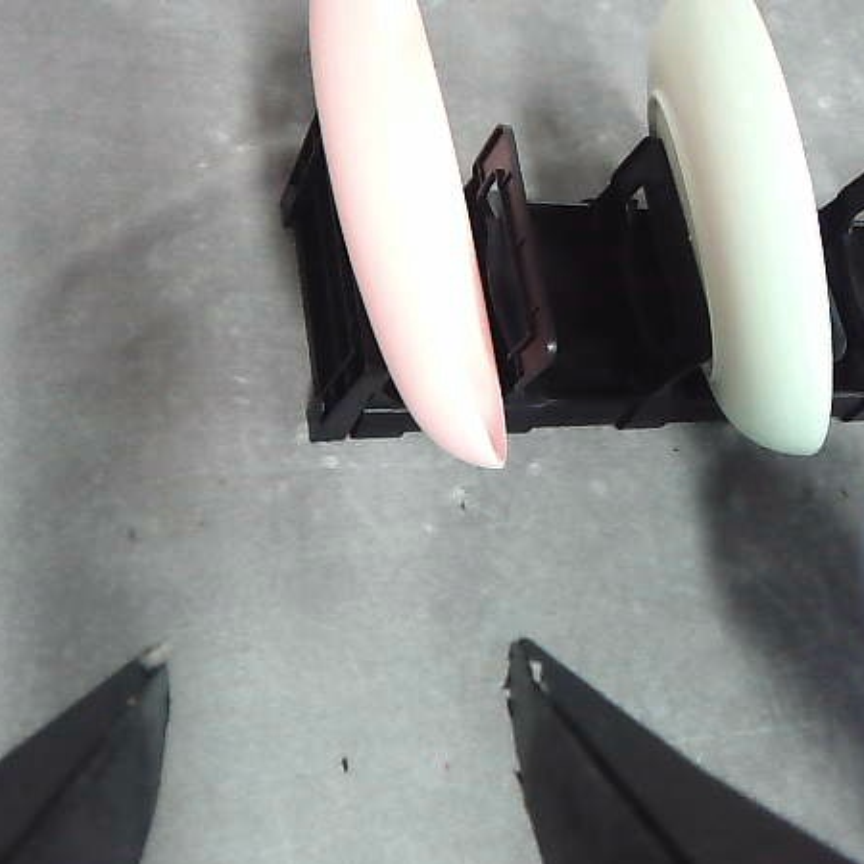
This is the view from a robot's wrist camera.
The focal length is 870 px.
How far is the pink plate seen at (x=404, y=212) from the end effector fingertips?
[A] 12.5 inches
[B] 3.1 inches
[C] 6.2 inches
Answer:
C
